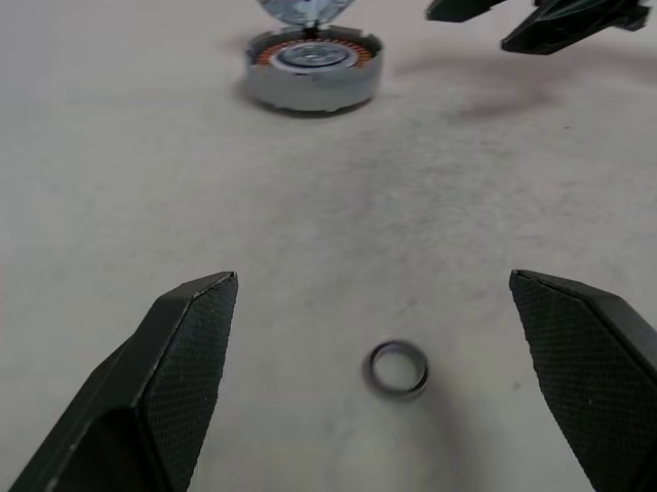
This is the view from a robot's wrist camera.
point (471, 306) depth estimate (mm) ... 153
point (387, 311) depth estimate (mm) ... 152
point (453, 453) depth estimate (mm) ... 116
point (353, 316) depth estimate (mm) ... 150
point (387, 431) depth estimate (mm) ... 121
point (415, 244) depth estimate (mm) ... 178
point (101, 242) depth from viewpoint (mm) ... 179
